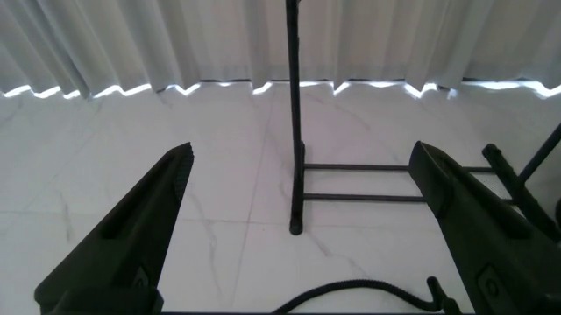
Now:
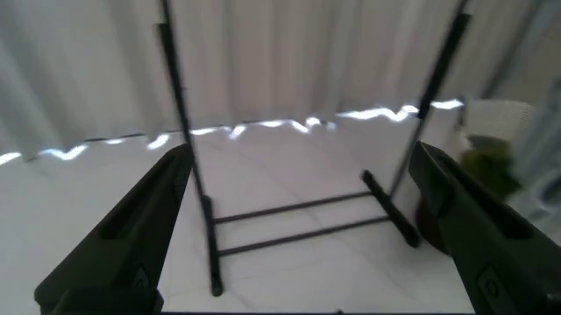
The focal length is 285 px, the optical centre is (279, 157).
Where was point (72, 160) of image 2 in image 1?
[190, 96]
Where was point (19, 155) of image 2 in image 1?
[150, 87]
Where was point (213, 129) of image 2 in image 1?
[317, 83]
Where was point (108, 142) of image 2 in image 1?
[220, 84]
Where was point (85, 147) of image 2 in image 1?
[201, 86]
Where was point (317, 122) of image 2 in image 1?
[433, 88]
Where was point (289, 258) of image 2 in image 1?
[378, 217]
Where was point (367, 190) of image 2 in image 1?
[487, 166]
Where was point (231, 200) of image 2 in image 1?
[325, 150]
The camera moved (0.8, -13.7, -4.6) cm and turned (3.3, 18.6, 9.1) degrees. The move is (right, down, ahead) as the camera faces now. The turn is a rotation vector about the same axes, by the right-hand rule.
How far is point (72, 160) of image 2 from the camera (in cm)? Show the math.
Match in image 1: (190, 96)
Lens distortion: small
With the camera's turn undone = (190, 96) rotated by (-3.3, -18.6, -9.1) degrees = (65, 129)
Shift in y = 129 - 160 = -31 px
Pixels from centre = 129 - 157 = -28 px
Depth = (focal length * move down - pixels from centre * move ahead) / shift = (285 * (-13.7) - (-28) * (-4.6)) / (-31) = (-3904.5 - 128.8) / (-31) = -4033.3 / (-31) = 130.1 cm
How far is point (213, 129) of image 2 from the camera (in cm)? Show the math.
Match in image 1: (317, 83)
Lens distortion: small
With the camera's turn undone = (317, 83) rotated by (-3.3, -18.6, -9.1) degrees = (213, 102)
Shift in y = 102 - 129 = -27 px
Pixels from centre = 102 - 157 = -55 px
Depth = (focal length * move down - pixels from centre * move ahead) / shift = (285 * (-13.7) - (-55) * (-4.6)) / (-27) = (-3904.5 - 253) / (-27) = -4157.5 / (-27) = 154.0 cm
